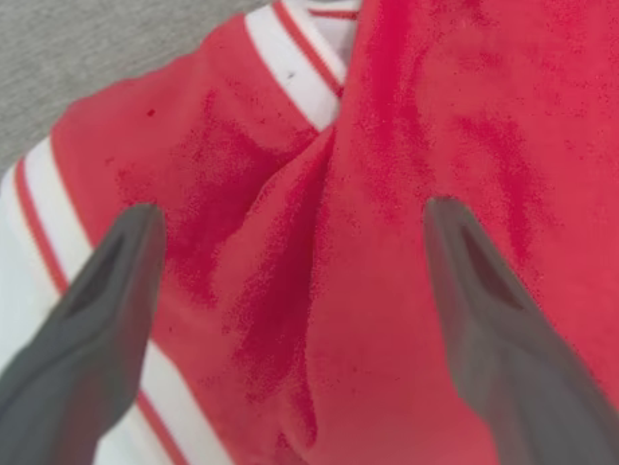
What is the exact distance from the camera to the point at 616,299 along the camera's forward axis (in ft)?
0.580

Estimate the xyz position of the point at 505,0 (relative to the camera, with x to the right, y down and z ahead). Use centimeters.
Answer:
(5.6, -6.6, 18.1)

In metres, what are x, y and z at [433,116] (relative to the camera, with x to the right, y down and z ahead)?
(0.034, -0.033, 0.179)

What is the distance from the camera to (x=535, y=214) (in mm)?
177

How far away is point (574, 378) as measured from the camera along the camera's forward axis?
7.3 centimetres

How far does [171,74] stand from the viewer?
185mm

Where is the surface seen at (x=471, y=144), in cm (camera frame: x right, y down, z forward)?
(4.5, -2.5, 17.8)

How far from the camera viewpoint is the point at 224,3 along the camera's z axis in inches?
8.11

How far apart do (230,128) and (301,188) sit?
2.6cm

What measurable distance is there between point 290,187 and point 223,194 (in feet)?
0.062

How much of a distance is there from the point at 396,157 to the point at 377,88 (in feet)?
0.069

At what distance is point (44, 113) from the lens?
20.3 centimetres

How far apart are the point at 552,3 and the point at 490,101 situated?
0.034 metres

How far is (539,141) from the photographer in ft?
0.583

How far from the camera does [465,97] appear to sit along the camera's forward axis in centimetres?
18.0

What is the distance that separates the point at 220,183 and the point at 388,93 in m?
0.053

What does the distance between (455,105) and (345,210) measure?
0.143ft

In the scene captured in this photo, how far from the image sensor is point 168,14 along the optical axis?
0.674 ft
